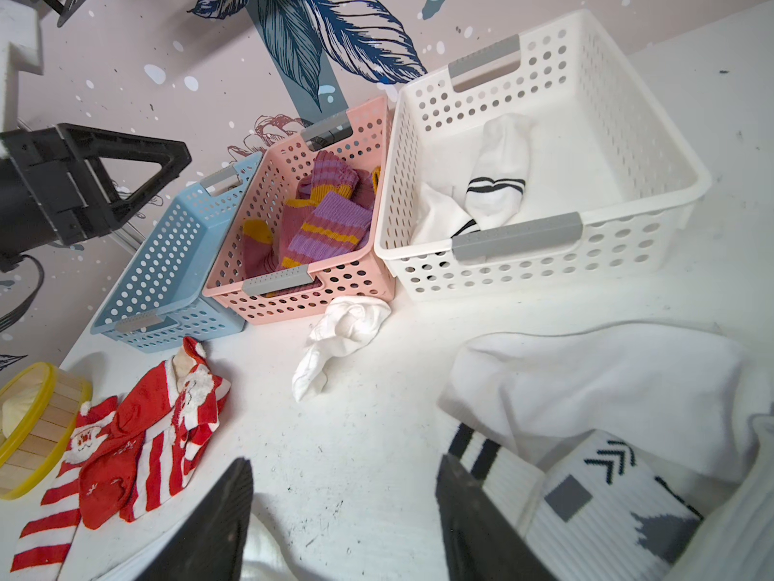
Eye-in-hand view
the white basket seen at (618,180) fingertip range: 35.4 centimeters.
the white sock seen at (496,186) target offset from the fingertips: Right: 15.9 centimeters, up: 2.3 centimeters and forward: 28.7 centimeters.
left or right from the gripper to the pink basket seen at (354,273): Right.
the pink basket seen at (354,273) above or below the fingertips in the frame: Above.
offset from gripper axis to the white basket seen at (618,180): Right: 25.1 centimeters and up: 3.7 centimeters.
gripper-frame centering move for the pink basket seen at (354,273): Right: 1.0 centimeters and down: 3.9 centimeters.
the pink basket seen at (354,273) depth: 30.8 centimeters.
